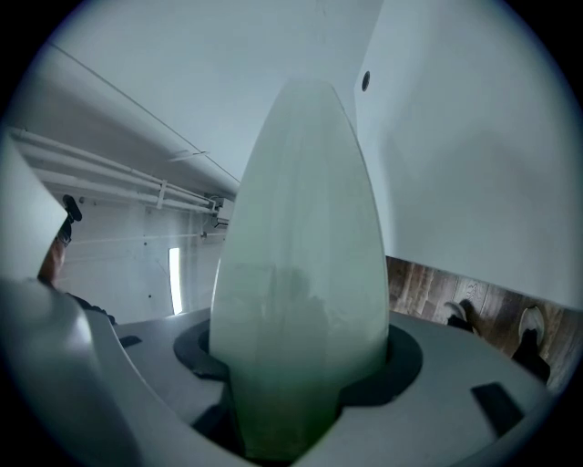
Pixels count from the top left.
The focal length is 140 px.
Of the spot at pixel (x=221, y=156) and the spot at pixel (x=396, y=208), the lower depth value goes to the spot at pixel (x=396, y=208).
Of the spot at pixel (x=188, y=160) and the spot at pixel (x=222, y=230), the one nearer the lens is the spot at pixel (x=188, y=160).
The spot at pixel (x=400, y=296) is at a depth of 0.91 meters.
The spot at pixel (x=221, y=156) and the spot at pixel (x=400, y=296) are 2.28 meters apart.
